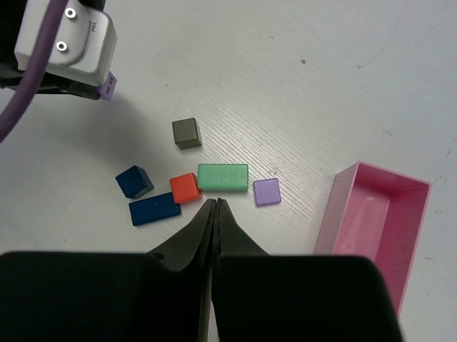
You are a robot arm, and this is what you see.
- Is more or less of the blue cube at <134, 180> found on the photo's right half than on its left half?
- Less
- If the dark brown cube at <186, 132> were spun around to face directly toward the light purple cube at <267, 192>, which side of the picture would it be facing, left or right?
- Right
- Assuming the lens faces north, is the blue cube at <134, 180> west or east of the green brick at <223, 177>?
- West
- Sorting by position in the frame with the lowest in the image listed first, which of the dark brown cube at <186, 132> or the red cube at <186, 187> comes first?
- The red cube
